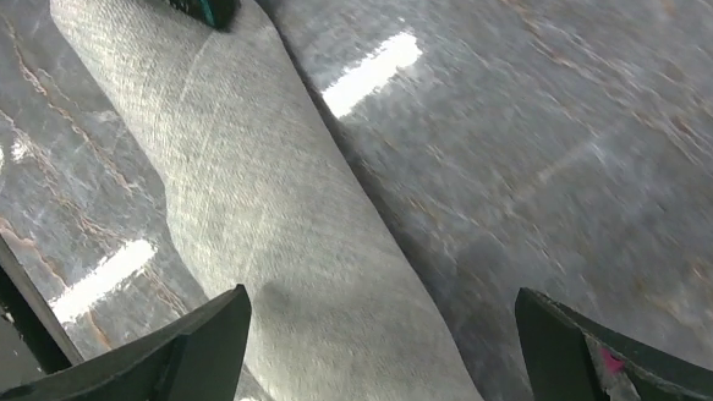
In which direction and by how much should the end effector translate sideways to align with the beige-grey cloth at (354, 350)?
=> Left 9 mm
Give the depth of the beige-grey cloth at (354, 350) relative to the camera.
A) 1361 mm
B) 155 mm
C) 319 mm
D) 659 mm
=> B
